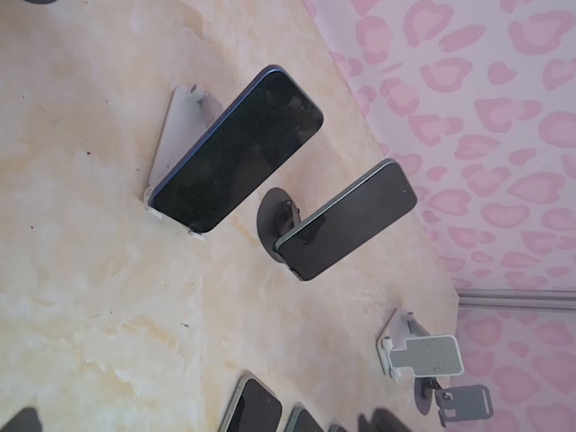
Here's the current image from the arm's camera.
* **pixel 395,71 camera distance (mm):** 661
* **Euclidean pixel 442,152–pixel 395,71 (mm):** 179
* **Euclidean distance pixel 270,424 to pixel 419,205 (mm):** 586
